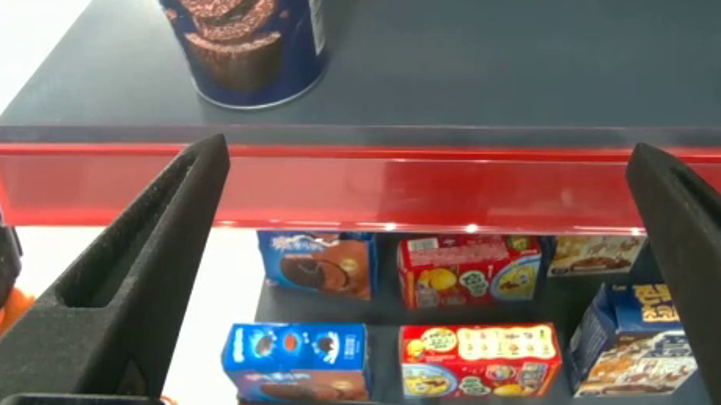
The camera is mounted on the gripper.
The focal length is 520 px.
Input: Depth estimate for point 580,283, please. Measure in mm. Answer in a sentence.
Output: It's roughly 591 millimetres from the lens.
Input: How far from the dark blue can located at 237,7 is point 368,93? Measure in mm. Tell me briefly.
Output: Close to 65 millimetres.
Input: depth of point 654,51
Measure in mm. Answer in a sentence.
Output: It's roughly 233 millimetres from the lens.
Input: What's the as-the-crow-flies distance from point 439,32 to point 654,51? Measure in mm. Tell me briefly.
Output: Somewhere around 102 millimetres.
Input: camera to the dark blue can located at 237,7 distance pls
Measure in mm. Tell me briefly.
Output: About 189 millimetres from the camera.
Input: which is deeper point 439,32 or point 520,336
Answer in a sentence.
Output: Point 520,336 is the farther one.
